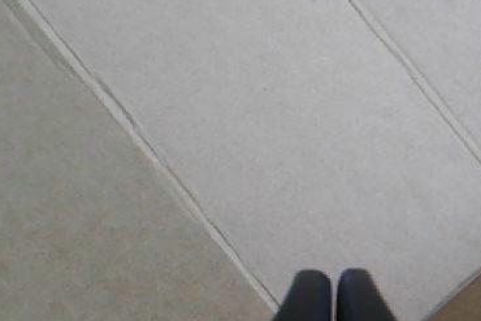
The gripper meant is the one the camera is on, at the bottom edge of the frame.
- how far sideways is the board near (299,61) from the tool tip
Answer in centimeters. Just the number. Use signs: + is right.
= -1.1
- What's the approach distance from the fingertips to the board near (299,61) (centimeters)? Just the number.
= 14.7
